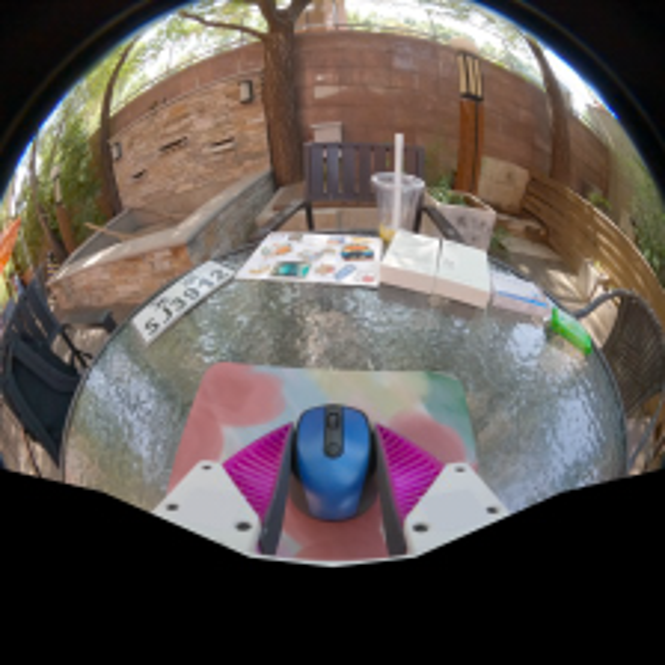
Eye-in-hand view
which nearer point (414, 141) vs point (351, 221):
Point (351, 221)
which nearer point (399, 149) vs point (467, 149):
Point (399, 149)
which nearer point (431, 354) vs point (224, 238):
Point (431, 354)
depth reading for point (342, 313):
30 centimeters
